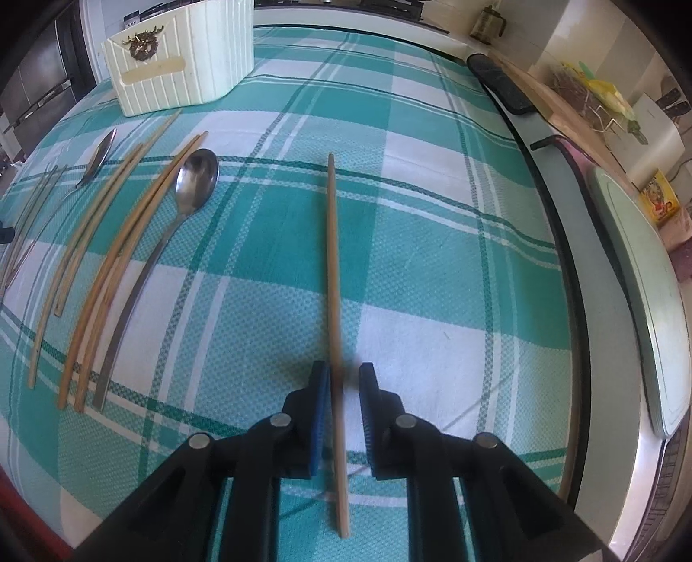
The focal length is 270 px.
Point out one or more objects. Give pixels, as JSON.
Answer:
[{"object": "pale green board", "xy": [645, 293]}, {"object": "cream utensil holder", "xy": [177, 55]}]

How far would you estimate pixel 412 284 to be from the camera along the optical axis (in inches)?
5.84

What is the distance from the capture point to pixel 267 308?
0.435 feet

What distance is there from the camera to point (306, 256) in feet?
0.48

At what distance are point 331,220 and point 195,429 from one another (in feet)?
0.46

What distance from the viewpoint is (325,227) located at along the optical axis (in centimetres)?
15.6

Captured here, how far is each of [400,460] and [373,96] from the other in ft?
1.04

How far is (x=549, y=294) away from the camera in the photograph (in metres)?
0.16

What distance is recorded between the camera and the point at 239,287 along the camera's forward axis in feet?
0.44

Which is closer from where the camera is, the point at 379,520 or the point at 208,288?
the point at 379,520

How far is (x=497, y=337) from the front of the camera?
14.3cm

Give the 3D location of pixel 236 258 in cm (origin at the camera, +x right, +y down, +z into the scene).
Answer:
(-6.0, -2.3, 14.1)

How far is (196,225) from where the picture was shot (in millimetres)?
146

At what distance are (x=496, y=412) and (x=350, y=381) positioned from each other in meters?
0.09

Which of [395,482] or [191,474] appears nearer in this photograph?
[191,474]

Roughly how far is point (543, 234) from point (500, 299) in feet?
0.35

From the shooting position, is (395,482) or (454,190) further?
(454,190)

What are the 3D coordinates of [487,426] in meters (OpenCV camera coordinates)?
(0.083, 0.073, 0.122)
